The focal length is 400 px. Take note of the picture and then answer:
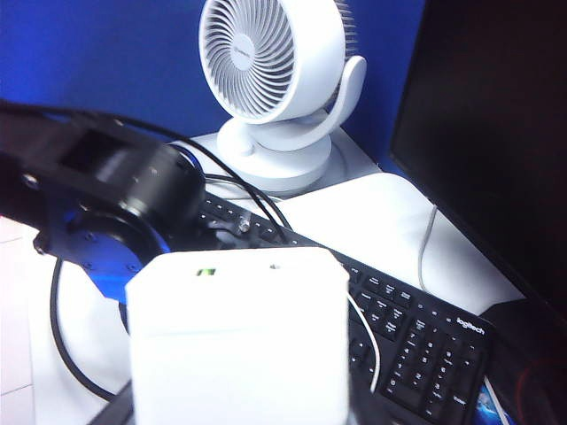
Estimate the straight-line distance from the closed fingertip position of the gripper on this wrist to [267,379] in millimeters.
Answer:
15

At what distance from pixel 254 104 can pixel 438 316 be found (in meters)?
0.367

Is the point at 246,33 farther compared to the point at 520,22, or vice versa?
the point at 246,33

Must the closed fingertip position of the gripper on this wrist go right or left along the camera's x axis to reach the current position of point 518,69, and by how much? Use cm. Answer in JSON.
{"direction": "right", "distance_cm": 17.5}

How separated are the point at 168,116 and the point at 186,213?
0.563 m

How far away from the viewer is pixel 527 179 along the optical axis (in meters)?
0.316

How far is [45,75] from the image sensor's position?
1.953ft

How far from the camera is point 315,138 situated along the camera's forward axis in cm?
64.6

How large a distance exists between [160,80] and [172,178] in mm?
535

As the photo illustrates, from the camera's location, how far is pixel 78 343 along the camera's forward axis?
0.469 meters

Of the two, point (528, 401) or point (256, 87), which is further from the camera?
point (256, 87)

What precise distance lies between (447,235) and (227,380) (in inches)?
21.44

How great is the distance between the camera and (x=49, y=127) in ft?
0.637

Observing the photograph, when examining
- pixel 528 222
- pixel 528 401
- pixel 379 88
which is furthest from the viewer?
pixel 379 88

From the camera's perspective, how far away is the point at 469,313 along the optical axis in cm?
44.9

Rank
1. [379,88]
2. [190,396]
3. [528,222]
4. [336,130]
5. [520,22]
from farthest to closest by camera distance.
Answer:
1. [336,130]
2. [379,88]
3. [528,222]
4. [520,22]
5. [190,396]

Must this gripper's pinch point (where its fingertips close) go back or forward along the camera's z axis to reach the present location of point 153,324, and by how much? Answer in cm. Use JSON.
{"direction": "back", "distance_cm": 1.9}

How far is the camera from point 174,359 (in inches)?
3.10

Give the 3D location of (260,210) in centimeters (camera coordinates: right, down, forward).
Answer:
(-4.2, -0.1, 61.3)

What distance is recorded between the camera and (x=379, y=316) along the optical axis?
44.1cm

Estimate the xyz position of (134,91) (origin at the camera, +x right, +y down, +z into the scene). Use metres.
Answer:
(-0.254, -0.197, 0.666)

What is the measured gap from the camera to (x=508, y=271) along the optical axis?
0.367 m

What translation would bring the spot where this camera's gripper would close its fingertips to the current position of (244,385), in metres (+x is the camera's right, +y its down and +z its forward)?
(0.000, -0.002, -0.014)

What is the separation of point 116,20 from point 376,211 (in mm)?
470

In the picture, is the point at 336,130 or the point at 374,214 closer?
the point at 374,214

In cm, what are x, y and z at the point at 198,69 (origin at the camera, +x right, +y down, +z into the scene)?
(-15.4, -24.1, 68.7)

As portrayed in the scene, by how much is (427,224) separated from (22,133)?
51.7 cm
